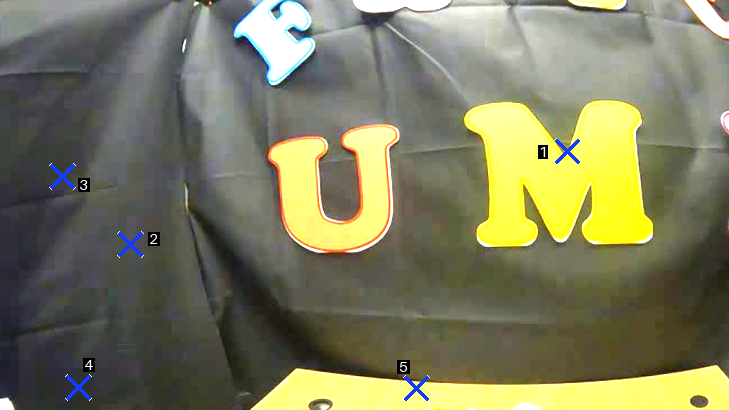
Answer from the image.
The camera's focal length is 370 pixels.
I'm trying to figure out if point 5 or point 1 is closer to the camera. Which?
point 1
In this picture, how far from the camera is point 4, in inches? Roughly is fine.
24
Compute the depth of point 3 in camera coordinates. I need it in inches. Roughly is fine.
25
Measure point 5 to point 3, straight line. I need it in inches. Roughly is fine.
39
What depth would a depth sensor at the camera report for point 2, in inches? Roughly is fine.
30
